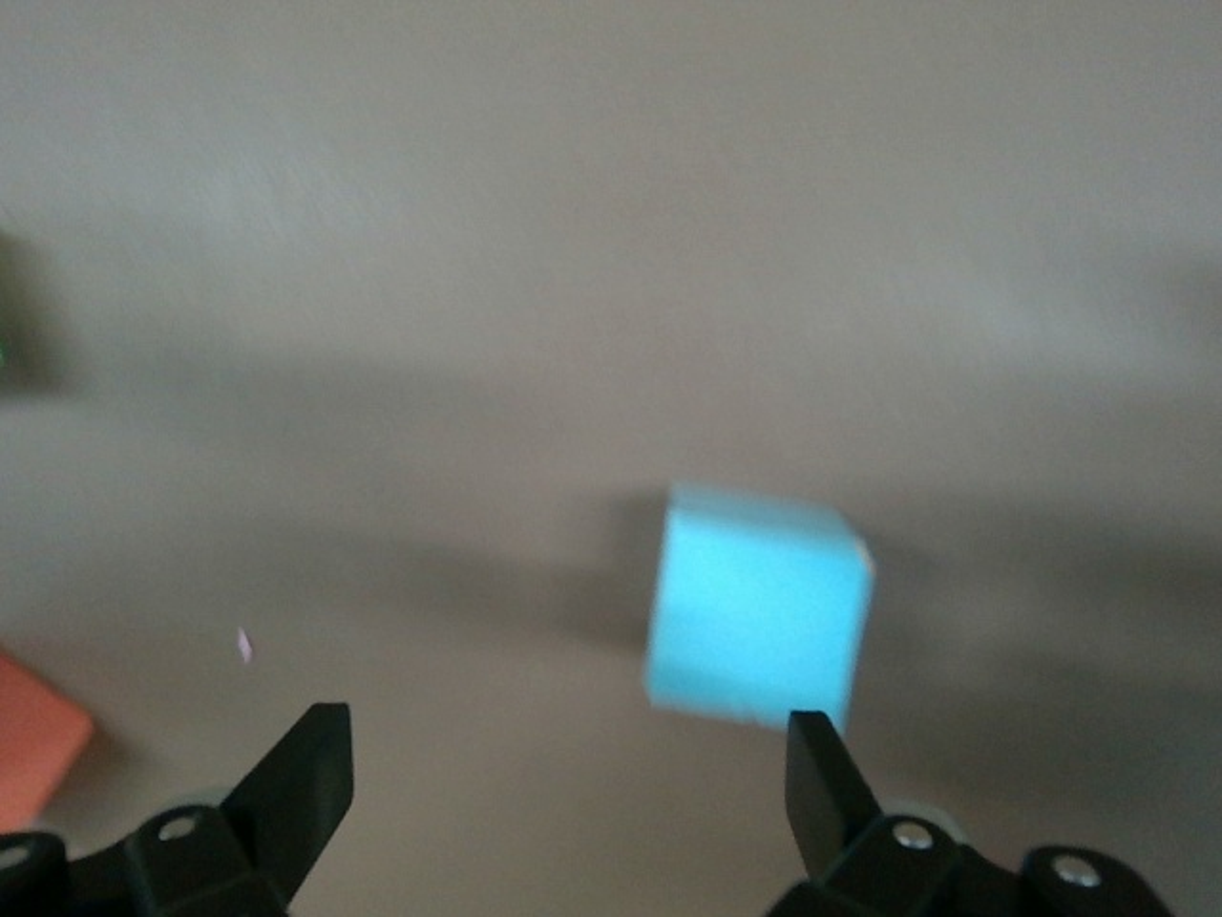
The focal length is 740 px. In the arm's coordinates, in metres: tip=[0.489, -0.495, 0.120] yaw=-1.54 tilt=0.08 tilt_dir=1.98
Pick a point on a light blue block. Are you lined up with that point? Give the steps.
Light blue block: pixel (758, 608)
Going straight down, the gripper lands at: (613, 588)
Gap right in the picture: about 0.048 m
Gap up in the picture: about 0.012 m (measured in the arm's xy plane; from this camera angle, the point appears below the landing spot)
Picture right, in the arm's axes = (cos(yaw), sin(yaw)) = (cos(-1.54), sin(-1.54)) = (0.031, -1.000)
Picture up, in the arm's axes = (-sin(yaw), cos(yaw)) = (1.000, 0.031)
Move = gap right * picture right + gap up * picture up = 0.048 * (0.031, -1.000) + 0.012 * (1.000, 0.031) = (0.013, -0.048) m
New position = tip + move = (0.489, -0.495) + (0.013, -0.048) = (0.502, -0.543) m
Length of the move = sqrt(0.013^2 + (-0.048)^2) = 0.050 m
Lined up (within 0.02 m)? 0.050 >= 0.02, so no
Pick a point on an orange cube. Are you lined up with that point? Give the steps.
Orange cube: pixel (29, 736)
Going straight down, the gripper lands at: (613, 588)
Gap right in the picture: about -0.237 m
Gap up in the picture: about -0.058 m
Picture right, in the arm's axes = (cos(yaw), sin(yaw)) = (cos(-1.54), sin(-1.54)) = (0.031, -1.000)
Picture up, in the arm's axes = (-sin(yaw), cos(yaw)) = (1.000, 0.031)
Move = gap right * picture right + gap up * picture up = -0.237 * (0.031, -1.000) + (-0.058) * (1.000, 0.031) = (-0.065, 0.235) m
New position = tip + move = (0.489, -0.495) + (-0.065, 0.235) = (0.424, -0.260) m
Length of the move = sqrt((-0.065)^2 + 0.235^2) = 0.244 m
Lined up (within 0.02 m)? 0.244 >= 0.02, so no
